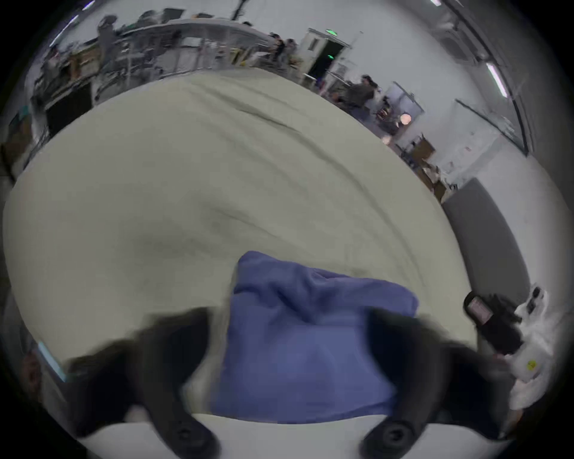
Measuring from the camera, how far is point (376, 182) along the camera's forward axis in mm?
416

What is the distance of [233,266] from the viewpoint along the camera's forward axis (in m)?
0.162

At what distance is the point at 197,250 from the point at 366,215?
0.923ft

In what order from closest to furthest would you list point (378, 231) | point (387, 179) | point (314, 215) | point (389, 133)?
point (314, 215) < point (378, 231) < point (387, 179) < point (389, 133)

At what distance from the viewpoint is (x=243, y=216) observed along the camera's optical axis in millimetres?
193

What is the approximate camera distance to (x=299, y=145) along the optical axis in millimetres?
315

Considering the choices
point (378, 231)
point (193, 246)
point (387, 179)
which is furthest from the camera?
point (387, 179)

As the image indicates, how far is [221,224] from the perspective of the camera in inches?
6.94

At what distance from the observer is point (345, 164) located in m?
0.370

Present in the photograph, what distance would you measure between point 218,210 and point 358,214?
0.755 ft

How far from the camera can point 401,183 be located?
59.3 centimetres

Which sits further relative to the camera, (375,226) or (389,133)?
(389,133)

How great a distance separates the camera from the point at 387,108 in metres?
4.861

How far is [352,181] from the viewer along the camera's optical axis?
1.103 feet

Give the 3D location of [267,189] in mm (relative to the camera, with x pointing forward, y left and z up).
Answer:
(226, 27, 55)

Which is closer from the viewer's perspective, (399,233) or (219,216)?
(219,216)

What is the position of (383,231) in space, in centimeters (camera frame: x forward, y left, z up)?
(30.3, -19.0, -0.2)

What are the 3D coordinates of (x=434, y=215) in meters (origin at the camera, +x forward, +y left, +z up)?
(0.739, -0.849, 0.083)

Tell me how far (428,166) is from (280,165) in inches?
225.22

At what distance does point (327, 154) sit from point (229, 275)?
1.059 ft

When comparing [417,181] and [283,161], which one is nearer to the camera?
[283,161]

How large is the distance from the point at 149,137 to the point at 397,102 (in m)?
7.825

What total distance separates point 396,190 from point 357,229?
1.253ft
